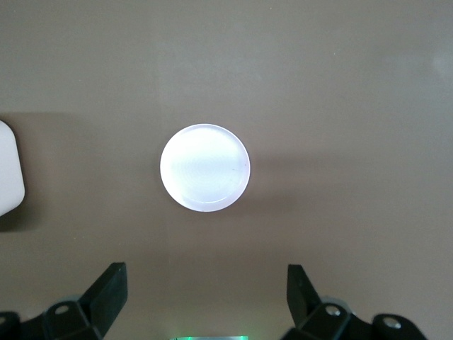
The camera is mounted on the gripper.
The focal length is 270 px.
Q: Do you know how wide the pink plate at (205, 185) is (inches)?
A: 7.4 in
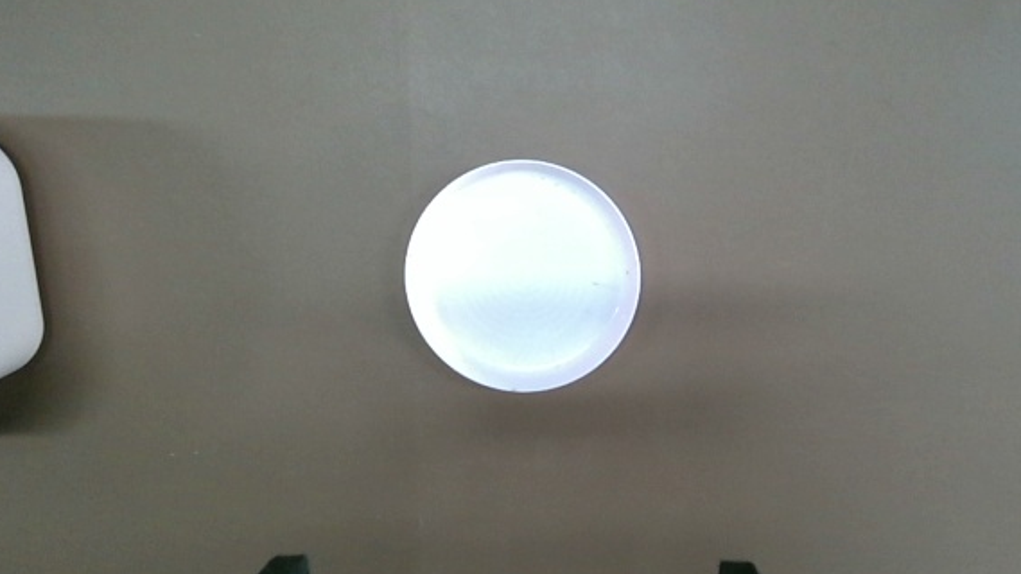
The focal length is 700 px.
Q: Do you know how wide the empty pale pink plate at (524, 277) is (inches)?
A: 7.2 in
